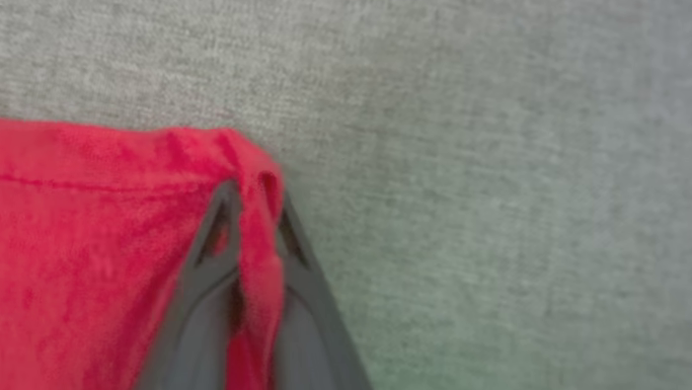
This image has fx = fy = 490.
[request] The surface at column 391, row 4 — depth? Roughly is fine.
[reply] 105 mm
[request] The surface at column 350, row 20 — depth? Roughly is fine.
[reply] 103 mm
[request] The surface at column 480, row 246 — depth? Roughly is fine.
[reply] 106 mm
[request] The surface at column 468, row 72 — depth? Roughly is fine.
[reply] 107 mm
